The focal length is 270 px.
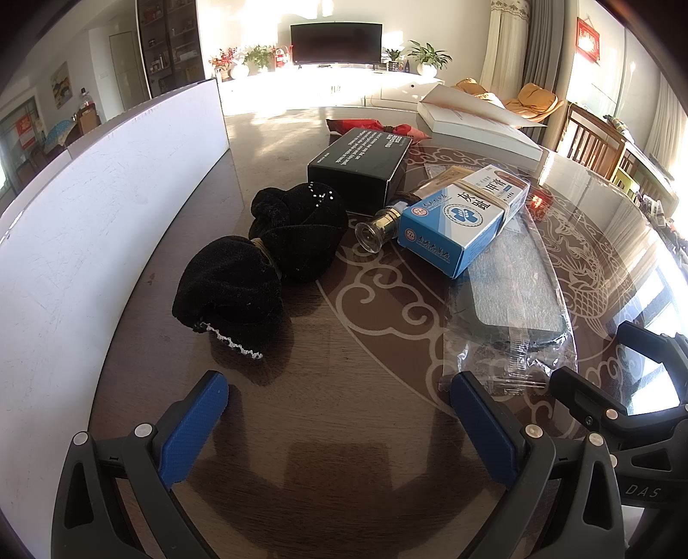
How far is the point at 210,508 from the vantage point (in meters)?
0.08

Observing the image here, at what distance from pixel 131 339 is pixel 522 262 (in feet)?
0.84

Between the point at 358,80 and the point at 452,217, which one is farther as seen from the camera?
the point at 358,80

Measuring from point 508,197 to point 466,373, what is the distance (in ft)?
0.42

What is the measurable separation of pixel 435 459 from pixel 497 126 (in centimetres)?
48.5

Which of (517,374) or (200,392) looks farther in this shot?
(517,374)

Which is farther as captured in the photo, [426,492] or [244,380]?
[244,380]

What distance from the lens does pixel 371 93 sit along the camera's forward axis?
78.19 inches

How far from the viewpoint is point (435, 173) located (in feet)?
0.75

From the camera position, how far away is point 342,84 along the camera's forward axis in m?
1.93

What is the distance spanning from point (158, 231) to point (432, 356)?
212 millimetres

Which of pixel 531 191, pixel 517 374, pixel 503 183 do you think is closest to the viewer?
pixel 517 374

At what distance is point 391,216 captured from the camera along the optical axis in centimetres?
15.4

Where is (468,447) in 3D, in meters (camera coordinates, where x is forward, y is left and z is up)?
(0.095, -0.059, -0.067)

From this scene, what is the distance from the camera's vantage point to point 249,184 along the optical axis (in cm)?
21.8

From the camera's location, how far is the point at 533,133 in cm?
157.2

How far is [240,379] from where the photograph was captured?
116mm

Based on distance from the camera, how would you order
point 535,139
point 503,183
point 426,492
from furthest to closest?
point 535,139
point 503,183
point 426,492

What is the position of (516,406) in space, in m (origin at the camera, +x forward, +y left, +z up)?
(0.103, -0.091, -0.055)

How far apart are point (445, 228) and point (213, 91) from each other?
0.28 m

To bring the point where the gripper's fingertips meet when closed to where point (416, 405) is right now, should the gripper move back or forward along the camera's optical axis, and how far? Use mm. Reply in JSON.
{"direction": "back", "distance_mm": 22}

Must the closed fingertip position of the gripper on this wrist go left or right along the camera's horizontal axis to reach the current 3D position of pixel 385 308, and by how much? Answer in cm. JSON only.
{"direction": "right", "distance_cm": 2.6}

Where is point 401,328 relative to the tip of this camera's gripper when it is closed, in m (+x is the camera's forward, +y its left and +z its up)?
(0.001, -0.033, 0.019)

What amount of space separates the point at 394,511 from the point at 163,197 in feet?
0.83

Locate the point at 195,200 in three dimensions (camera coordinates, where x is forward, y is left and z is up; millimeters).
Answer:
(209, 131, 90)

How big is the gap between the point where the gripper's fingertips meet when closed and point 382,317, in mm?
34

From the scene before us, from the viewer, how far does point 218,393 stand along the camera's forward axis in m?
0.10
